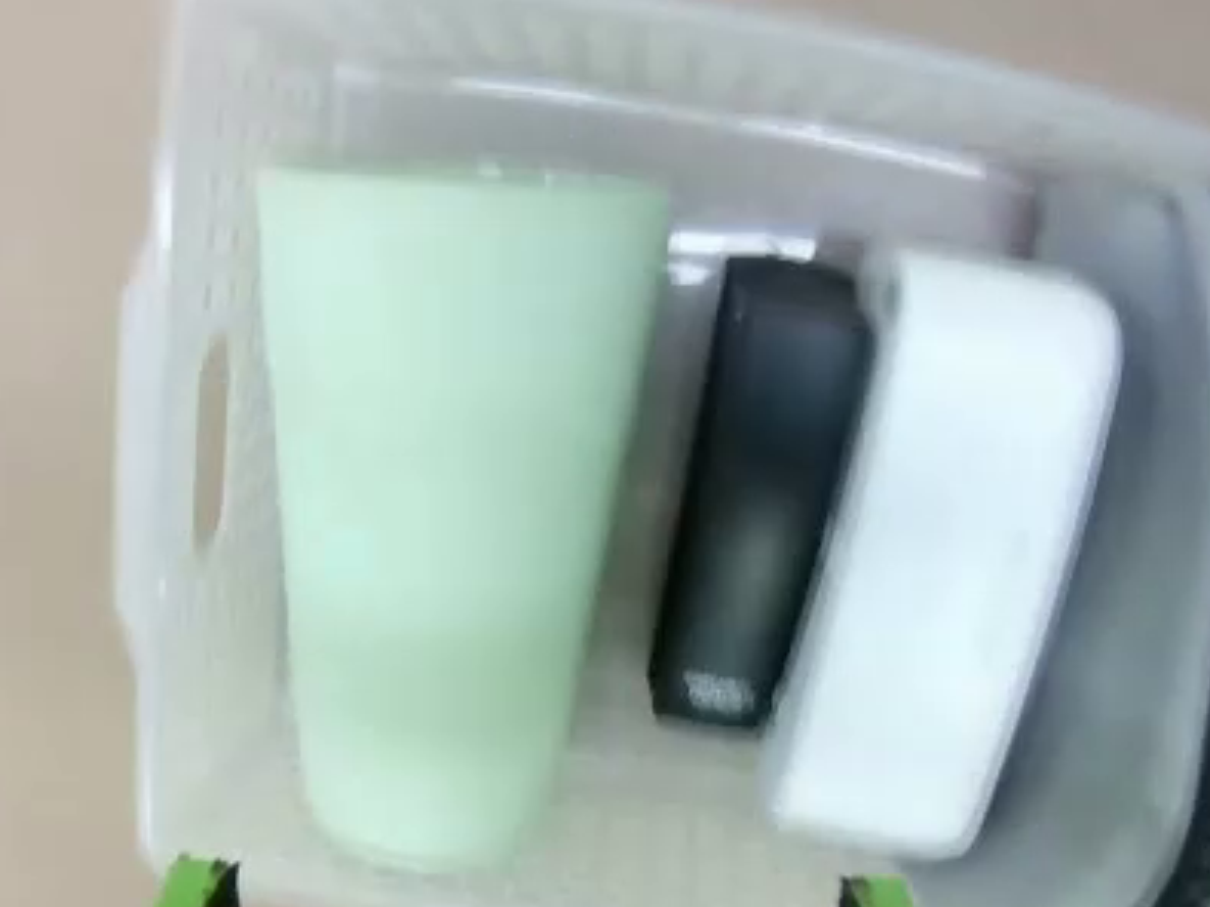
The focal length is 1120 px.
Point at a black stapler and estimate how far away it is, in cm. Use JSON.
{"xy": [764, 497], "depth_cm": 22.8}
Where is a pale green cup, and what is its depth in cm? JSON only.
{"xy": [445, 497], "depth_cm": 19.8}
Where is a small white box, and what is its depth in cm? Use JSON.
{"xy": [957, 546], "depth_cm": 21.4}
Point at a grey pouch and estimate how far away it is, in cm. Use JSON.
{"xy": [1159, 534], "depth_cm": 19.9}
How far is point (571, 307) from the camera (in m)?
0.185
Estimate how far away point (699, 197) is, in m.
0.257
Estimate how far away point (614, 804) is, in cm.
27.9
